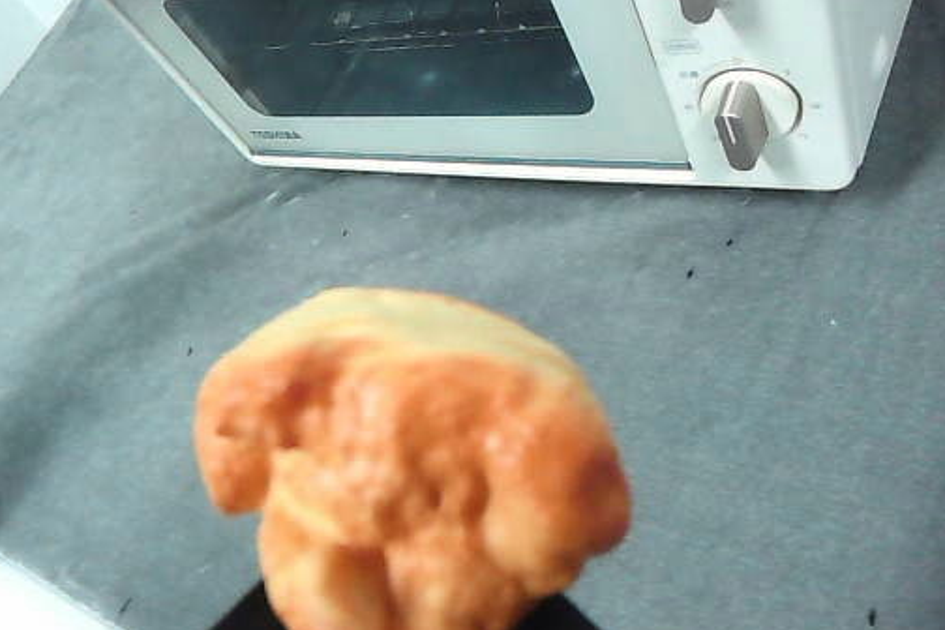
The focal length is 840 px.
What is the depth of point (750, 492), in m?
0.326
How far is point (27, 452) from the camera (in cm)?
55.6
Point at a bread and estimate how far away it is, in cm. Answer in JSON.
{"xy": [413, 492], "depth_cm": 8.1}
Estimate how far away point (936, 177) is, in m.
0.354
